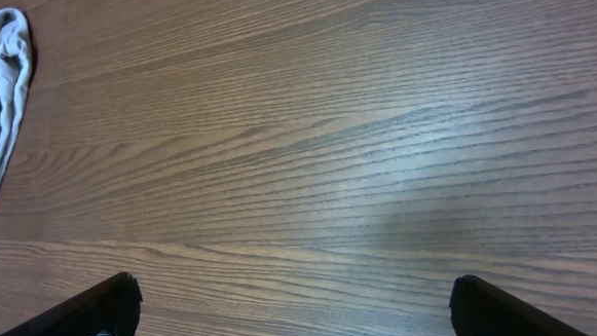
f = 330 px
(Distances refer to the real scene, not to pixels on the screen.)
I want to know how far the spot at pixel 500,145 is from the spot at pixel 259,207. Roughly is fine. Say it as you would aloud. Two hundred seventeen millimetres
Quick one: depth of the spot at pixel 13,237? Roughly is fine. Say it as you would aloud. Four hundred sixty-nine millimetres
Distance from camera to the spot at pixel 500,145: does it exceed 140 millimetres? (Y/N) Y
Measure how far the spot at pixel 198,238 and the spot at pixel 384,274 are from each other. Roughly is fine. Say it as you would aloud. One hundred ninety-five millimetres
Please tell me the depth of the spot at pixel 49,276 as seen from the camera. Roughly is fine. Say it as you would aloud. Four hundred thirty-nine millimetres
What distance separates the spot at pixel 422,65 from the camera? Roughly is fine. Say it as you would aloud. Two hundred eighty-three millimetres
